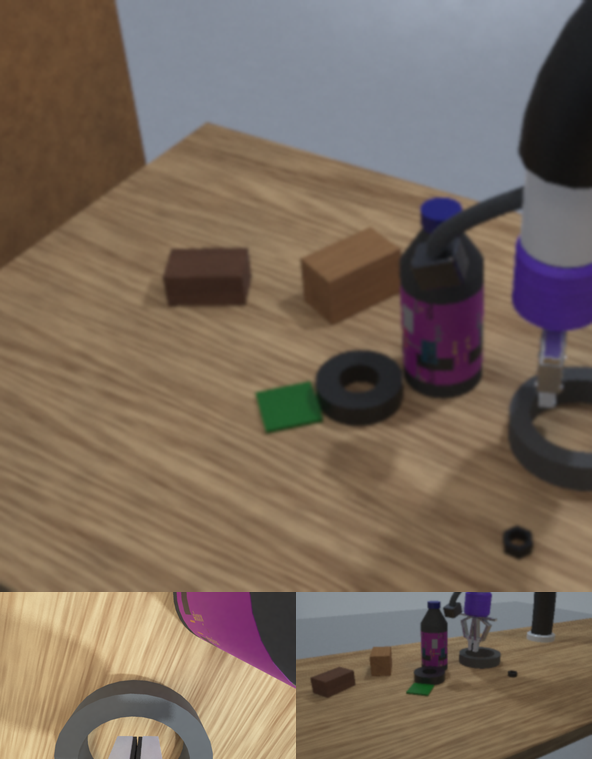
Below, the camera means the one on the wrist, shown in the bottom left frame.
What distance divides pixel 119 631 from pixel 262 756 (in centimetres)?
15.2

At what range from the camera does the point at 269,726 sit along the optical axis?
152 millimetres

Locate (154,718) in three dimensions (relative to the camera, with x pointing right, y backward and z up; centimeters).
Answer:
(0.4, -12.1, -2.6)

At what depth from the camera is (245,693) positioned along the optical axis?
143 millimetres

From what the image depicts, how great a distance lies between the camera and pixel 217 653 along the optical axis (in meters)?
0.13

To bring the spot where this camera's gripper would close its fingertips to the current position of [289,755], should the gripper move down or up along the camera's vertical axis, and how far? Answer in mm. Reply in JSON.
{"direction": "down", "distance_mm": 25}

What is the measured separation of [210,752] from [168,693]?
4.9 centimetres

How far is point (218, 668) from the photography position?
136mm

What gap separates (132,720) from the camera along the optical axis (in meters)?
0.15

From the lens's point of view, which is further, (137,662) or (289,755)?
(289,755)

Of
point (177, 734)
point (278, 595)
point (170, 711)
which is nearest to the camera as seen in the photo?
point (278, 595)

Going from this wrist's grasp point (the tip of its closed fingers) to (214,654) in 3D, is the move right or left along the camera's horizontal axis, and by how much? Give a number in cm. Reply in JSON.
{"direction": "right", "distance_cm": 5.1}

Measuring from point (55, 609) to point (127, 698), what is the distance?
0.07 metres

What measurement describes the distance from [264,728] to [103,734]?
0.413ft

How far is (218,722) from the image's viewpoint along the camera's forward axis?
15.0 centimetres

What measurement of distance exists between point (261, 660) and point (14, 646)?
144mm

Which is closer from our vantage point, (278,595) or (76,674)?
(278,595)

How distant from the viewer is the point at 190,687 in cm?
14.1

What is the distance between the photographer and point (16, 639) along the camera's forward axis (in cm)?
12.9

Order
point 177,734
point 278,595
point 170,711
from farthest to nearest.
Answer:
point 177,734
point 170,711
point 278,595

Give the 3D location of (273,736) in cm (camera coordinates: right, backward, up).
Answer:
(9.9, -15.5, -4.8)

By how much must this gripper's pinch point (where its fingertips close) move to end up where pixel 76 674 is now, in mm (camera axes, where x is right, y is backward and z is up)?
(-44, -23, 41)

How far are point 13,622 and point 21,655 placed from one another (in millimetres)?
22

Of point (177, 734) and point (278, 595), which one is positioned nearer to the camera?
point (278, 595)

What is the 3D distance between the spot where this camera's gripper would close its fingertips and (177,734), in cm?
5.0

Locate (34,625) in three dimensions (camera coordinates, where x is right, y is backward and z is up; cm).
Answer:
(-7.3, -12.6, 3.2)

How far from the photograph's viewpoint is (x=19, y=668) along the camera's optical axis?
0.14 m
